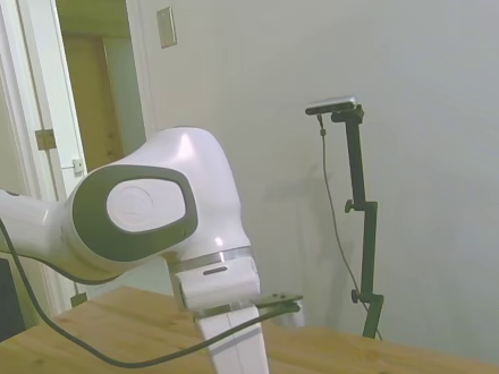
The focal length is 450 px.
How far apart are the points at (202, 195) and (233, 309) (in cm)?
11.4
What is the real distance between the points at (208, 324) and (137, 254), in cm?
8.4
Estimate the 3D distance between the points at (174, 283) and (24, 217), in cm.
16.8
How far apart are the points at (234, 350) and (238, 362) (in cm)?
0.9
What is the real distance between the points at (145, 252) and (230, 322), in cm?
9.3
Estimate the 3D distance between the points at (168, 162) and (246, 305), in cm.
15.0
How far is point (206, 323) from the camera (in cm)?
36.0
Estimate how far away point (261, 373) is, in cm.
34.6
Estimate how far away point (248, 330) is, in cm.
35.4
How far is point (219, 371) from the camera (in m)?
0.348
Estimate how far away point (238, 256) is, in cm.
41.9
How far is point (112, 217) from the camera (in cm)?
36.7
